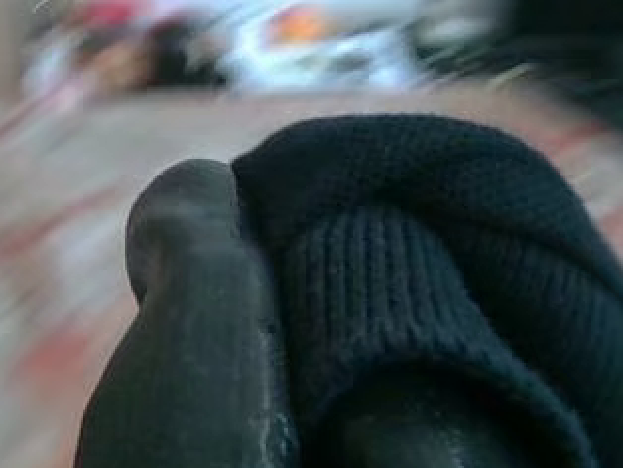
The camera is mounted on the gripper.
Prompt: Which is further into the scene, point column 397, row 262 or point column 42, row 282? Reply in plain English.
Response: Point column 42, row 282 is more distant.

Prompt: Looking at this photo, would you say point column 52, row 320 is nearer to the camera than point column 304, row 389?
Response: no

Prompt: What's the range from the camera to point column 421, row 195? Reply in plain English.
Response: Maybe 82mm.

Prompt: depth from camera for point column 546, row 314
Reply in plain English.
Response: The camera is 76mm from point column 546, row 314.

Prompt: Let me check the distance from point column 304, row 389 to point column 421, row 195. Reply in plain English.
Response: Around 26mm, point to point.

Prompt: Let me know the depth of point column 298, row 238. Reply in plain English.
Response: The camera is 78mm from point column 298, row 238.

